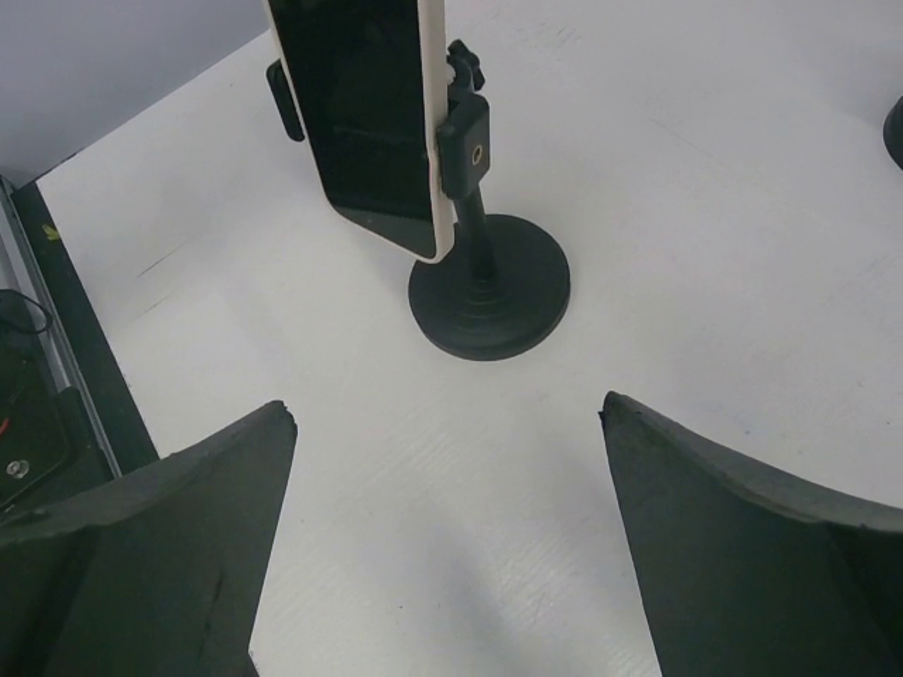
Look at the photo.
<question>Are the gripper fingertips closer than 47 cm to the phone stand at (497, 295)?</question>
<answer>yes</answer>
